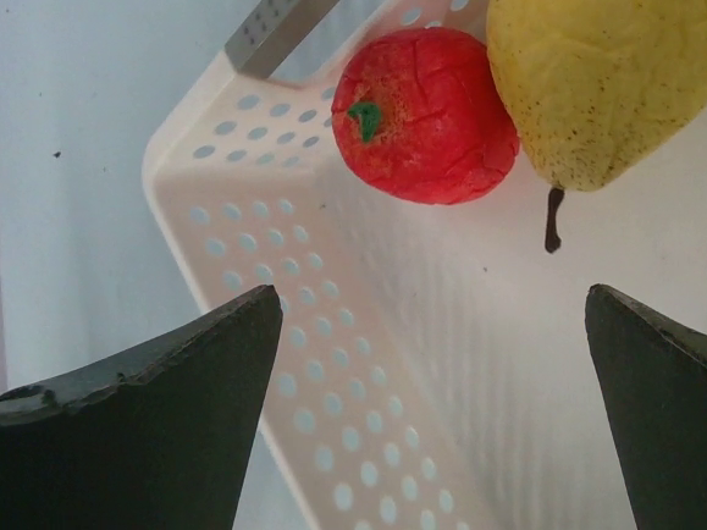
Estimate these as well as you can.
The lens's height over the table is 21 cm.
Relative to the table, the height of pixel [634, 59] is 6 cm.
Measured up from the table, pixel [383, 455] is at 4 cm.
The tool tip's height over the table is 8 cm.
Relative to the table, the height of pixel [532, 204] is 0 cm.
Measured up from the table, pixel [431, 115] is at 6 cm.
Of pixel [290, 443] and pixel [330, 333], pixel [330, 333] is lower.
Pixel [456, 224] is 0 cm above the table.
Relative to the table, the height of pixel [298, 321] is 5 cm.
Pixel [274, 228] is 4 cm above the table.
